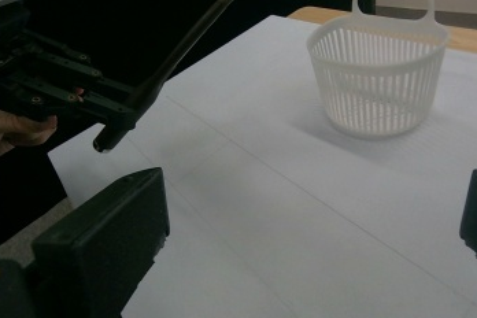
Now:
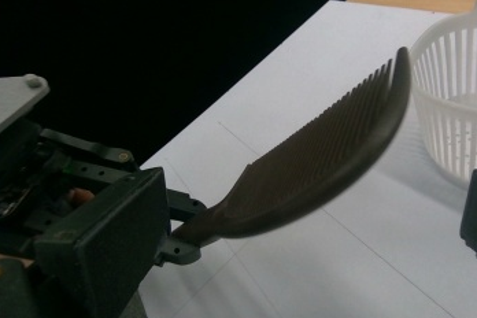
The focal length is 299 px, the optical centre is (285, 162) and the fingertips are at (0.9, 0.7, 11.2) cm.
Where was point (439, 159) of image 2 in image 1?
[331, 115]
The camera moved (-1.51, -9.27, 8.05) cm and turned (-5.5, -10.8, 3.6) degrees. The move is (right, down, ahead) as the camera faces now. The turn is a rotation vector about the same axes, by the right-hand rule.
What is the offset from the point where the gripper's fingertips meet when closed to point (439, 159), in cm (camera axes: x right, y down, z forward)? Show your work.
In image 1: (331, 115)
Lens distortion: small
Corrected for the turn = (331, 115) rotated by (5.5, 10.8, -3.6) degrees = (389, 77)
Shift in y = 77 - 159 = -82 px
Pixels from centre = 77 - 162 = -85 px
Depth = (focal length · move down - pixels from centre · move ahead) / shift = (299 · (-9.27) - (-85) · 8.05) / (-82) = (-2771.73 - (-684.25)) / (-82) = -2087.48 / (-82) = 25.5 cm
Right of the camera = (x - centre x) · depth / focal length = (439 - 285) · 25.5 / 299 = 13.1 cm
Down from the camera = (y - centre y) · depth / focal length = (159 - 162) · 25.5 / 299 = -0.3 cm
From the fingertips = (right, down, depth) - fingertips = (13.1, -0.3, 25.5) - (0.9, 0.7, 11.2) = (12.2, -1.0, 14.3) cm
If I closed now, would that point be between the fingertips? no
